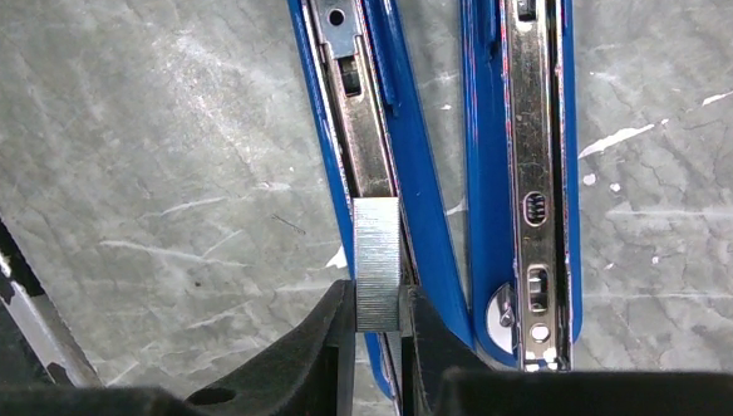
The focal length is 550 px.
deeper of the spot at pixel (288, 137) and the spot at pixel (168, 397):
the spot at pixel (288, 137)
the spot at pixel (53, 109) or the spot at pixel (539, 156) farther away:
the spot at pixel (53, 109)
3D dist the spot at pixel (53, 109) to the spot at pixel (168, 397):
18.6 cm
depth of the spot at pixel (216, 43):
18.0 cm
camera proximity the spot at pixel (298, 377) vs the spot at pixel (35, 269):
the spot at pixel (298, 377)
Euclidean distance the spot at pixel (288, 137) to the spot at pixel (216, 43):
3.7 cm
